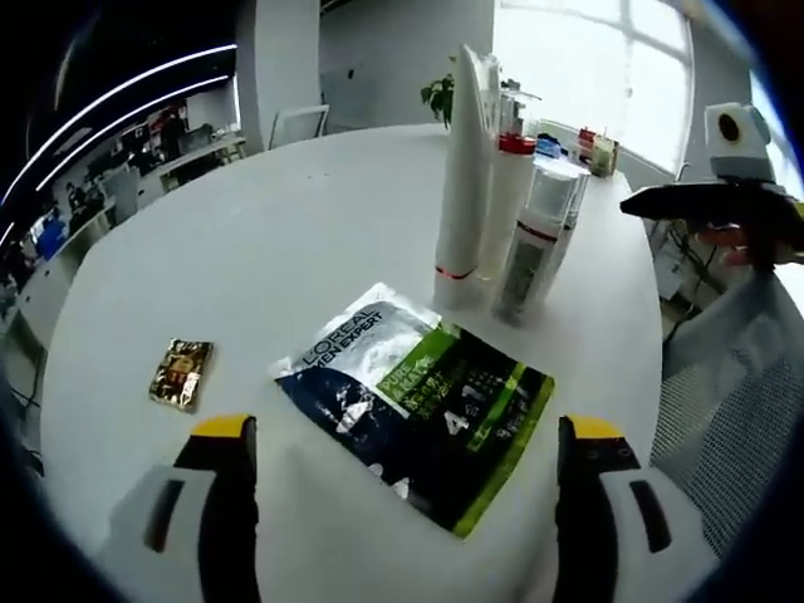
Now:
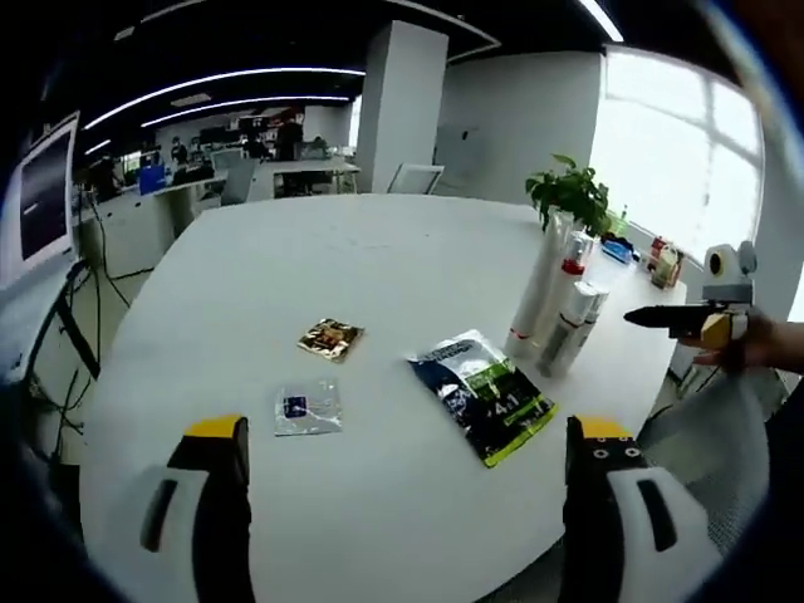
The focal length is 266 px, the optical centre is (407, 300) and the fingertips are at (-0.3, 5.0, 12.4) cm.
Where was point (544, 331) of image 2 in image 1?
[494, 256]
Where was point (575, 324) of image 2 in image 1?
[550, 235]
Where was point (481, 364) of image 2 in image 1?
[402, 344]
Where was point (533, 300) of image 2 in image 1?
[462, 208]
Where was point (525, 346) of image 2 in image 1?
[467, 286]
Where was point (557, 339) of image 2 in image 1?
[521, 266]
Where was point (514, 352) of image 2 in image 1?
[451, 302]
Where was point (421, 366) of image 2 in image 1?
[300, 382]
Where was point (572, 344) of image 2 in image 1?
[548, 270]
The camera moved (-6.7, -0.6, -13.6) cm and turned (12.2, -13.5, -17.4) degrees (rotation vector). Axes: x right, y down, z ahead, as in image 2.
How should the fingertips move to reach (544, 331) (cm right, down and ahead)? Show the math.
In image 1: (494, 256)
Lens distortion: too large to triangulate
Depth ≈ 30.9 cm
Right of the camera ≈ 17.7 cm
Down from the camera ≈ 3.9 cm
From the fingertips = (right, down, depth) − fingertips = (17.7, 3.9, 30.9) − (-0.3, 5.0, 12.4) = (18.0, -1.1, 18.5) cm
Between the fingers? no
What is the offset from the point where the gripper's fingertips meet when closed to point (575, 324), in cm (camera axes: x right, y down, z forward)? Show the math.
In image 1: (550, 235)
Lens distortion: too large to triangulate
Depth ≈ 25.4 cm
Right of the camera ≈ 18.9 cm
Down from the camera ≈ 2.7 cm
From the fingertips = (right, down, depth) − fingertips = (18.9, 2.7, 25.4) − (-0.3, 5.0, 12.4) = (19.2, -2.3, 13.0) cm
Between the fingers? no
